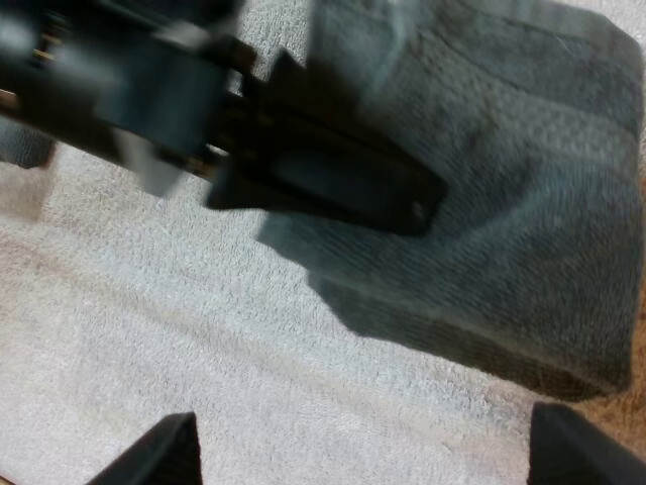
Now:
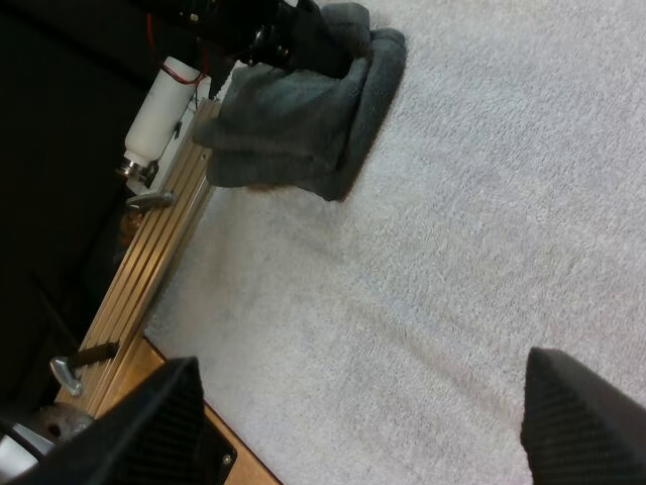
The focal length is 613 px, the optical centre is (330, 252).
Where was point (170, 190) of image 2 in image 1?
out of view
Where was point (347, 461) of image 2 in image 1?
[97, 447]
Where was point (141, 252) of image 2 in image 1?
out of view
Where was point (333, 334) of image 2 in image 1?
[57, 316]
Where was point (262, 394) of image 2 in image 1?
out of view
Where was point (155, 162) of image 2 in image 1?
out of view
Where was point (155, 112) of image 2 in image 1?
out of view
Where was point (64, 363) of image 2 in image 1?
out of view
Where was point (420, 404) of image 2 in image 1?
[163, 367]
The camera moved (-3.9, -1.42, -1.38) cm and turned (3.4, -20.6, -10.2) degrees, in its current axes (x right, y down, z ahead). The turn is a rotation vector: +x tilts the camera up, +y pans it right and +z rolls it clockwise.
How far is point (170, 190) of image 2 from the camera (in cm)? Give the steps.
Same point in image 1: out of view, so can't triangulate
Estimated depth ≈ 71.5 cm
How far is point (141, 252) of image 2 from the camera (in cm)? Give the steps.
Same point in image 1: out of view, so can't triangulate
Estimated depth ≈ 72.3 cm
